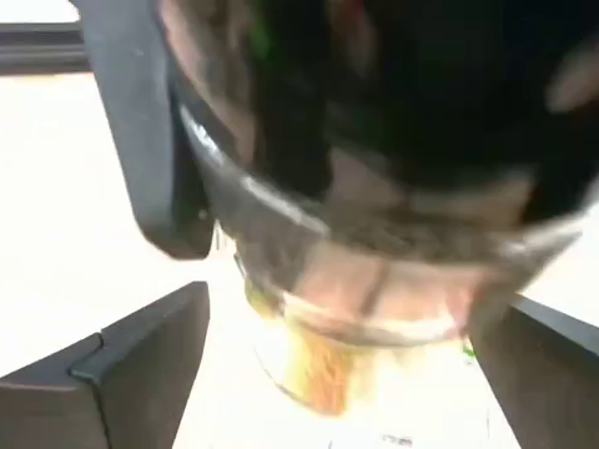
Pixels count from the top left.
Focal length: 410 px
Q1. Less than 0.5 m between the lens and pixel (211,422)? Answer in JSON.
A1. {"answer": true}

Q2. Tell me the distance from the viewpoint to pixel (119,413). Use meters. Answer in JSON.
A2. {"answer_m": 0.064}

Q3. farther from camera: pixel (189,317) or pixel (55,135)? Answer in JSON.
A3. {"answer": "pixel (55,135)"}

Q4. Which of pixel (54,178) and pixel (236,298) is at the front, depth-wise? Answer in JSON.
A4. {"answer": "pixel (236,298)"}

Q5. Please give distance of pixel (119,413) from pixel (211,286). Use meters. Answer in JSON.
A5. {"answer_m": 0.200}

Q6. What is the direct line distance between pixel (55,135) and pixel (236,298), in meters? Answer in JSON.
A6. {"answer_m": 0.228}

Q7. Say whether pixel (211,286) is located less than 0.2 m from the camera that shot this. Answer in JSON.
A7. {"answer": false}

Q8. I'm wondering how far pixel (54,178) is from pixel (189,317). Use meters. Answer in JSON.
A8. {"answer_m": 0.283}

